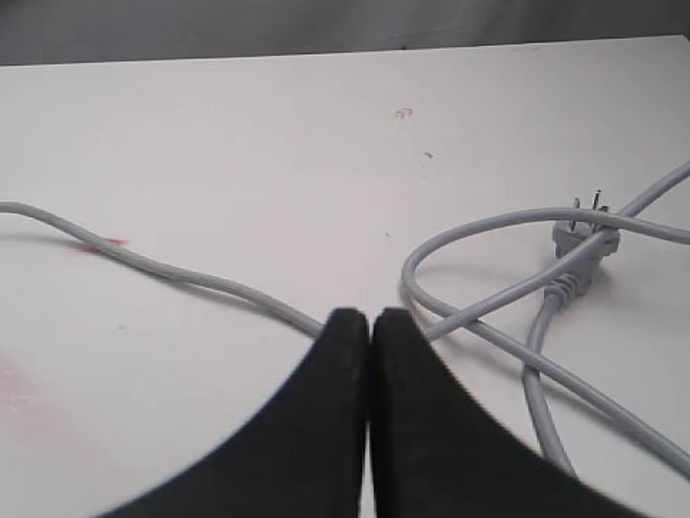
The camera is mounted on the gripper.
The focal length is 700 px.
In terms of distance from the camera, by what margin does the point at (563, 231) exceed the point at (329, 338) (centimetres)? Leave out the unit.

26.9

Any idea how far the point at (654, 492) is from the point at (13, 382) (centimetres)? Leave out the unit.

29.3

how far is it the point at (563, 231) to the point at (478, 35)
Report lengths in centimetres. Leave out the unit.

58.3

What's the distance from my viewpoint to the point at (13, 382) (centimetres)? Leave out the unit.

35.4

I'm trying to figure out if the point at (654, 492) or the point at (95, 378) is closer to the camera. Which?

point at (654, 492)

What distance separates the point at (478, 35) from the camera (centimetres)? Leave out the unit.

88.5

Please tell me the depth of the point at (471, 120) as seen from the camera. Report lengths in centimetres. Leave out the unit.

54.0

Any idea how far the point at (471, 120) is from the point at (95, 378) (centimetres)? Leave out the unit.

33.2

